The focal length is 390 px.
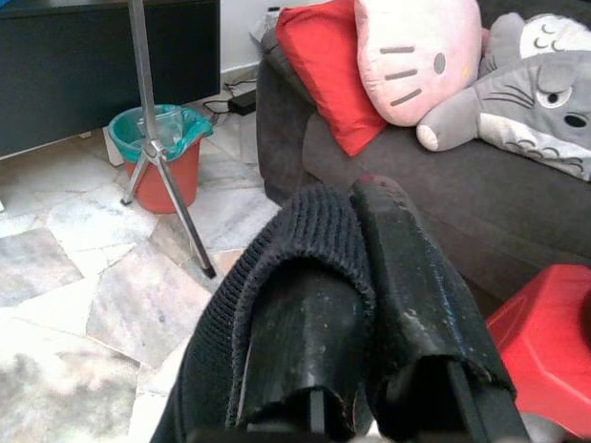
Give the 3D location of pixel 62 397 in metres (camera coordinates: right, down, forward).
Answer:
(-0.463, 0.350, 0.778)

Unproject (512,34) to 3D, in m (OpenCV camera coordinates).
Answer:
(0.482, -0.415, 0.862)

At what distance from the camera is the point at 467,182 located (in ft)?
2.59

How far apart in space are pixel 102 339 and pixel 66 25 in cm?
73.0

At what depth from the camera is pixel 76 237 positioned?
1.08 meters

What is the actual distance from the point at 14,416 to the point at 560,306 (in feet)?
3.15

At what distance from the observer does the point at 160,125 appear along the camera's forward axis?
1.03 meters

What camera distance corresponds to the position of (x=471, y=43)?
2.723 ft

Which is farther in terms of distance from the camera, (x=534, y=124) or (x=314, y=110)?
(x=314, y=110)

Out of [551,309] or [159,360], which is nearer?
[551,309]

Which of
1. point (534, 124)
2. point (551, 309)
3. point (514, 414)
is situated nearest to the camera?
point (514, 414)

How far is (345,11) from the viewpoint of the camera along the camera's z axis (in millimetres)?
834

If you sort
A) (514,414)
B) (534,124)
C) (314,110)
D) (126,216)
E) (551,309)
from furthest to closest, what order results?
(126,216)
(314,110)
(534,124)
(551,309)
(514,414)

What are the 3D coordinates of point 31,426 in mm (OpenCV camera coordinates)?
(-494, 384, 738)

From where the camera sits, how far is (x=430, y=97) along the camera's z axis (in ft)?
2.59

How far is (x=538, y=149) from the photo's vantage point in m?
0.78

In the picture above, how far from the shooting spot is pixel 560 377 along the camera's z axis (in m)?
0.47

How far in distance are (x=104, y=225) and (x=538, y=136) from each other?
1105 millimetres

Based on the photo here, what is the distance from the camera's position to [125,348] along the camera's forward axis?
2.826 ft

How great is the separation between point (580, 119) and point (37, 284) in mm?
1241

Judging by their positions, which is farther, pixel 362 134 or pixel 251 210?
pixel 251 210

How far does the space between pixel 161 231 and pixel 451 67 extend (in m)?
0.86

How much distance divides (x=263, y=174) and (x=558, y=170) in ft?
2.53
